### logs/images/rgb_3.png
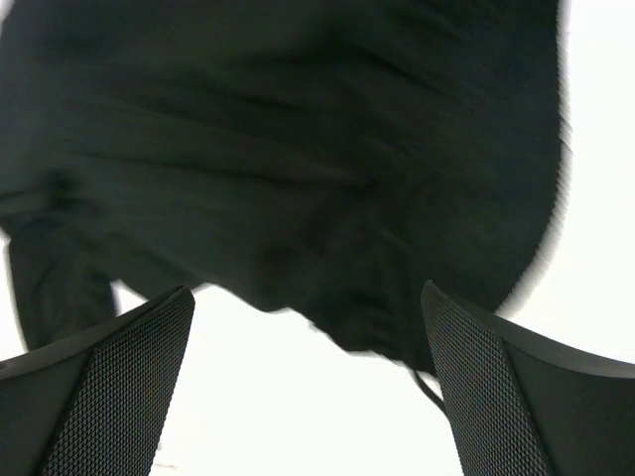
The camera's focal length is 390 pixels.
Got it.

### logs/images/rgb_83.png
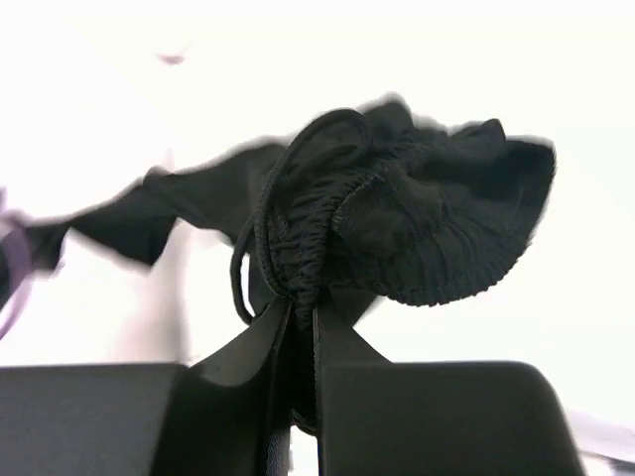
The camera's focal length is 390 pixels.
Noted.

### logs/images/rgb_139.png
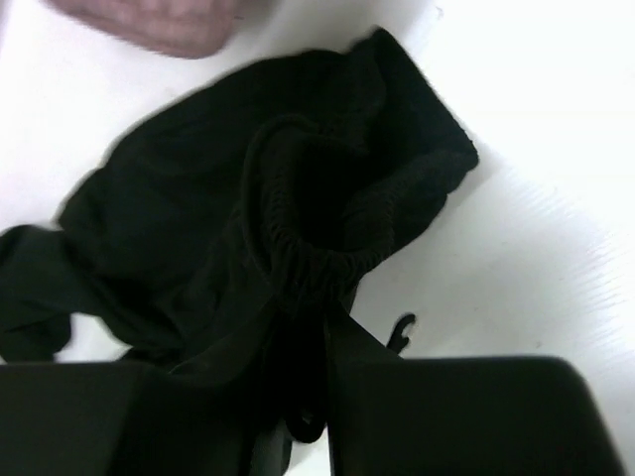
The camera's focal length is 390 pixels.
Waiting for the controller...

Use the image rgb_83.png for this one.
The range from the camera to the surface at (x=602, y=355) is 34 centimeters.
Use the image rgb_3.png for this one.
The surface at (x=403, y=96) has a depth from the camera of 22 centimeters.
